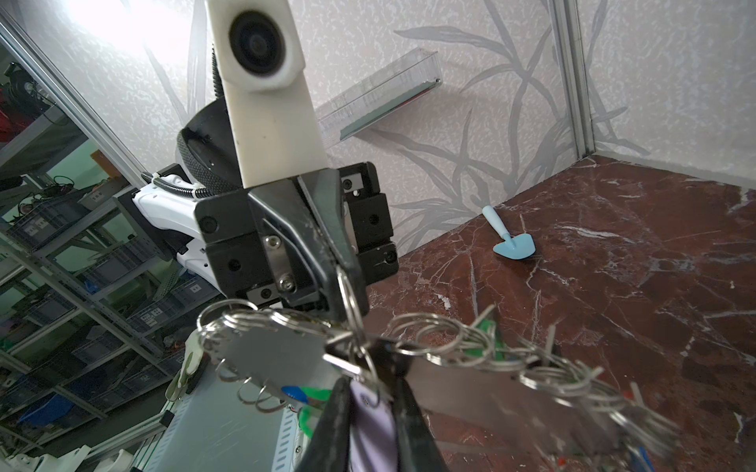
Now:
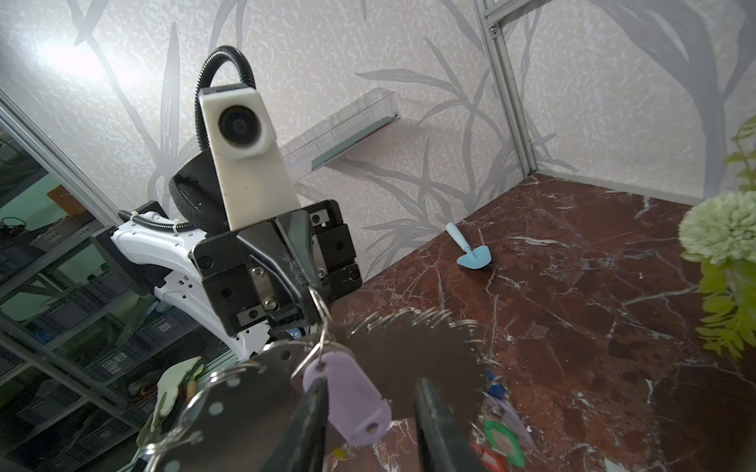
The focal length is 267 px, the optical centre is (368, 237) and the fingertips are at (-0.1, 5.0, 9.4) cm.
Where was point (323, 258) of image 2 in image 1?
[354, 233]
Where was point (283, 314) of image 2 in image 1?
[300, 298]
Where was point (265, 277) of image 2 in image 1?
[281, 250]
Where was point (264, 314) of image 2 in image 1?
[277, 295]
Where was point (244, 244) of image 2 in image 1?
[257, 205]
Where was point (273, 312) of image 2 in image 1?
[289, 295]
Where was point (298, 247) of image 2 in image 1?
[326, 211]
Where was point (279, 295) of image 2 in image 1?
[297, 274]
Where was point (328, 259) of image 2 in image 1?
[360, 235]
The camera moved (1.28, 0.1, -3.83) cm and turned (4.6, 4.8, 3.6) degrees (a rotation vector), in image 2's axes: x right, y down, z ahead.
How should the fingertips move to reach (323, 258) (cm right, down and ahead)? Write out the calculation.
Same point in image 1: (354, 233)
Lens distortion: small
With the camera's turn undone = (354, 233) rotated by (-4.6, -4.8, -3.6) degrees = (332, 256)
Disparity in x = 332 - 323 = 9 px, too small to triangulate
Depth by eye: about 19.2 cm
Right of the camera = (x - centre x) * depth / focal length = (323 - 368) * 19.2 / 267 = -3.2 cm
Down from the camera = (y - centre y) * depth / focal length = (258 - 237) * 19.2 / 267 = 1.5 cm
From the fingertips = (right, down, depth) - fingertips = (-3.2, 1.5, 19.2) - (-0.1, 5.0, 9.4) = (-3.1, -3.5, 9.8) cm
Between the fingers? no
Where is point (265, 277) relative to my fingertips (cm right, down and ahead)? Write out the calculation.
Same point in image 1: (281, 250)
Lens distortion: small
With the camera's turn undone = (281, 250) rotated by (-4.6, -4.8, -3.6) degrees = (256, 279)
Disparity in x = 256 - 265 = -9 px, too small to triangulate
Depth by eye: about 16.6 cm
Right of the camera: about -6.4 cm
Down from the camera: about 2.3 cm
From the fingertips = (right, down, depth) - fingertips = (-6.4, 2.3, 16.6) - (-0.1, 5.0, 9.4) = (-6.3, -2.7, 7.2) cm
Between the fingers? no
